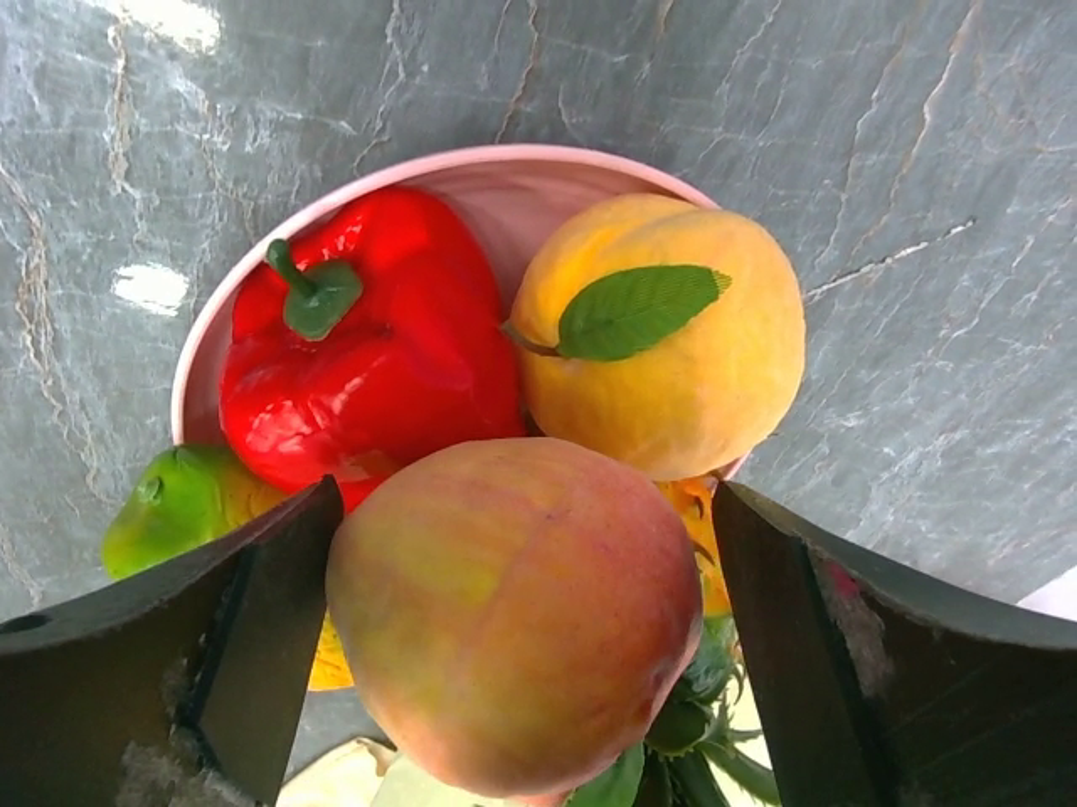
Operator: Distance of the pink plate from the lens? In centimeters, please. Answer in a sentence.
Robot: It's 16.0cm away.
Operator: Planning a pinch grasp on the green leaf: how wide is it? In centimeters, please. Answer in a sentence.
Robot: I'd put it at 1.7cm.
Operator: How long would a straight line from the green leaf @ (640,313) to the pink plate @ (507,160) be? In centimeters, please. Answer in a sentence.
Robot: It's about 5.6cm.
